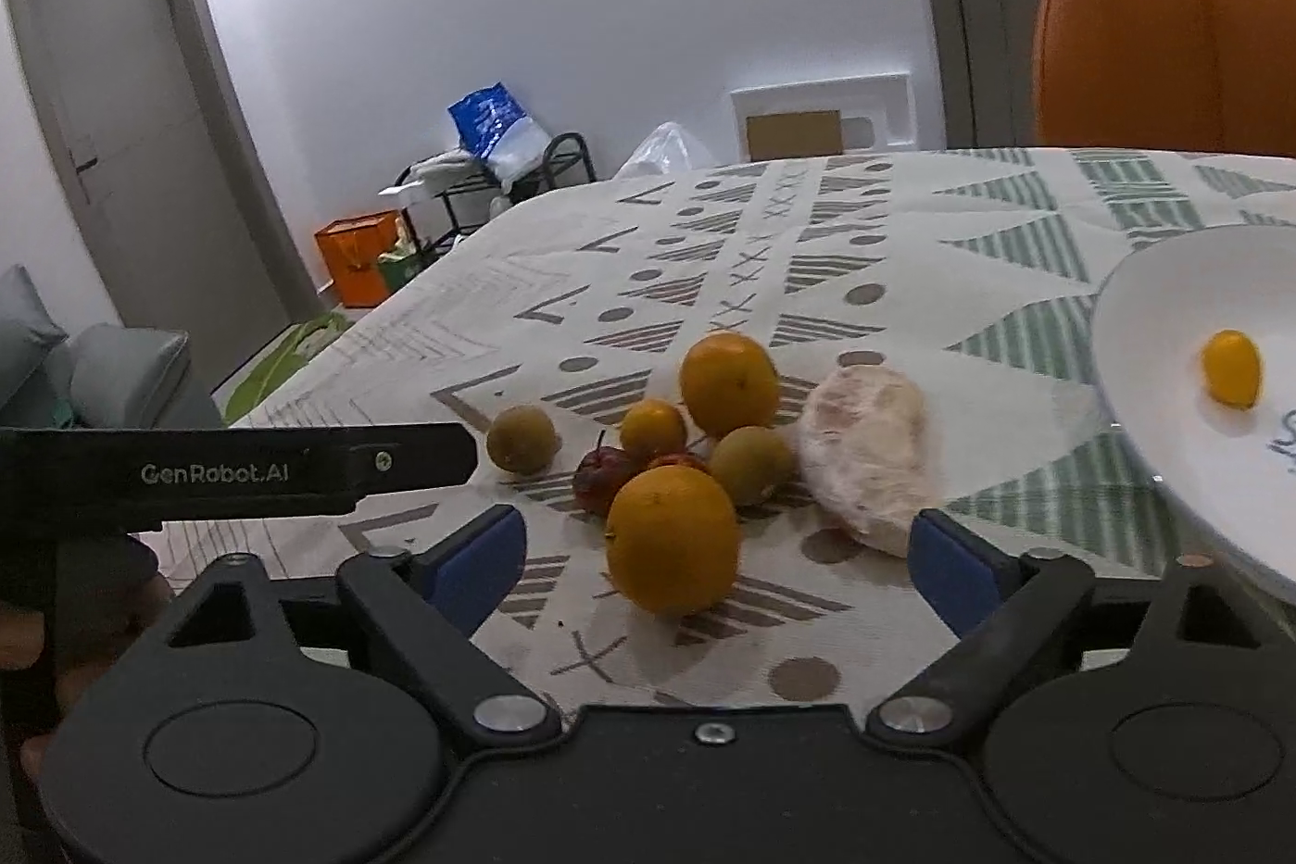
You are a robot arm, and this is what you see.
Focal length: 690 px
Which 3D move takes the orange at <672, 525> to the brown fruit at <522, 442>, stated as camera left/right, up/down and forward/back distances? 0.063 m left, 0.012 m up, 0.077 m forward
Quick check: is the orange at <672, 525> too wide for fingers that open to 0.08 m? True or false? false
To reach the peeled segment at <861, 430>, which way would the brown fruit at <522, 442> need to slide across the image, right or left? right
